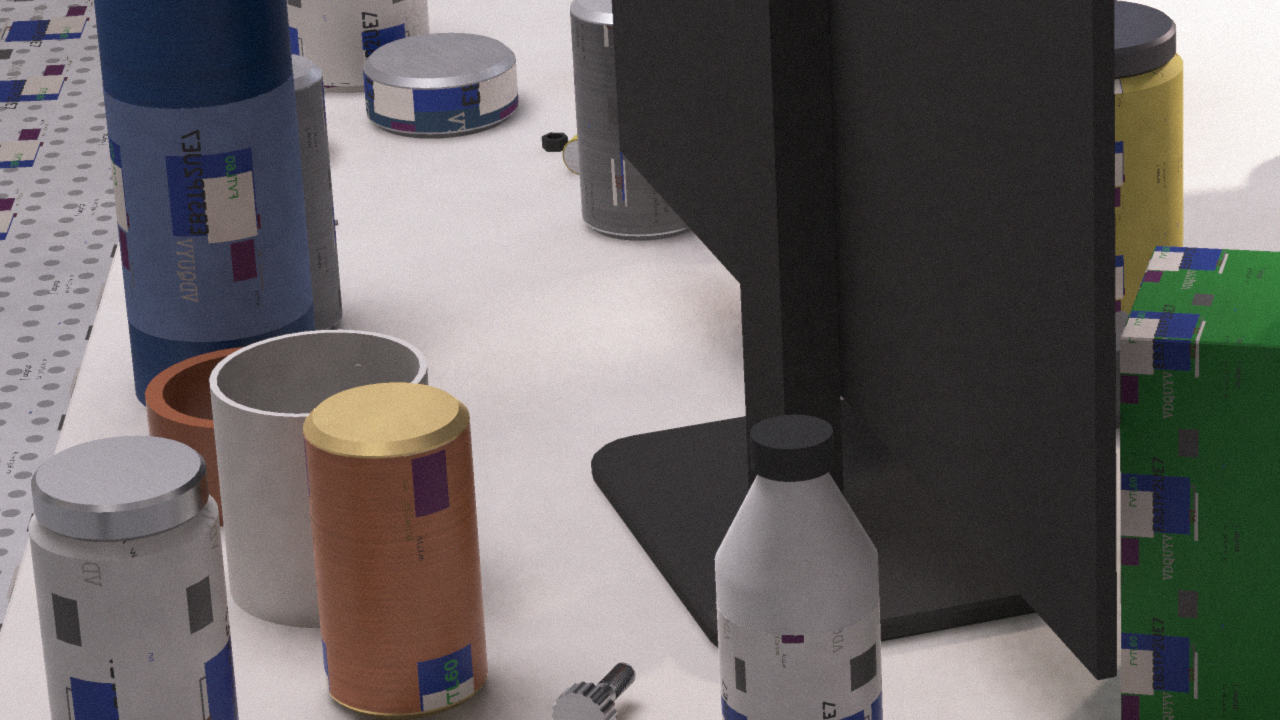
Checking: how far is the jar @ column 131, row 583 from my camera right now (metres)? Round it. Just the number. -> 1.5
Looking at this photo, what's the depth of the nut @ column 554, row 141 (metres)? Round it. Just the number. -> 2.2
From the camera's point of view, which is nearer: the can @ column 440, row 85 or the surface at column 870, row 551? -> surface at column 870, row 551
